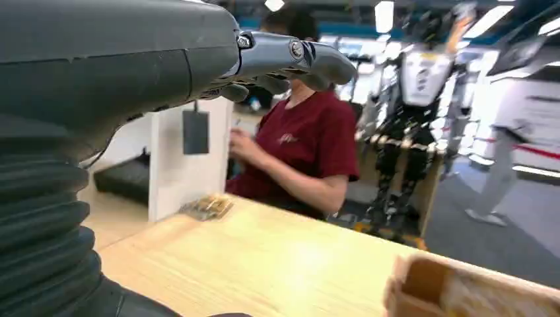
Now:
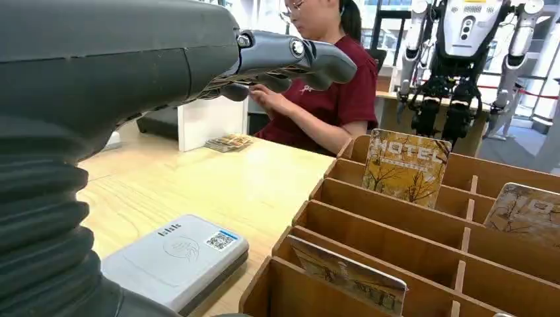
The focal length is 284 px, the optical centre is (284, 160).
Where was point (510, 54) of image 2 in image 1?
[461, 106]
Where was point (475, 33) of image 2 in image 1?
[429, 85]
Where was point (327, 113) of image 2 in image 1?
[307, 164]
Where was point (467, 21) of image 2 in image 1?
[422, 74]
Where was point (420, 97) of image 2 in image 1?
[383, 140]
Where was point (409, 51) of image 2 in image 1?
[371, 98]
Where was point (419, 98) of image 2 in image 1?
[381, 141]
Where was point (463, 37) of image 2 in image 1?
[420, 88]
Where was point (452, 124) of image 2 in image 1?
[412, 166]
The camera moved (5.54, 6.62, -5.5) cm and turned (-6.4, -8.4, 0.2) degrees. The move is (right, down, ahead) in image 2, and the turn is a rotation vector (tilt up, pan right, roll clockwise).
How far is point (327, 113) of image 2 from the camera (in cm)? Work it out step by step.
Match in image 1: (307, 164)
Lens distortion: small
Corrected for the turn = (307, 164) rotated by (6.4, 8.4, -0.2) degrees = (350, 132)
Shift in x = 350 − 327 = 23 px
Pixels from centre = 350 − 284 = 66 px
Depth = (focal length × move right − pixels from centre × move ahead) ÷ shift = (284 × 5.54 − 66 × (-5.5)) ÷ 23 = (1573.36 − (-363)) ÷ 23 = 1936.36 ÷ 23 = 84.2 cm
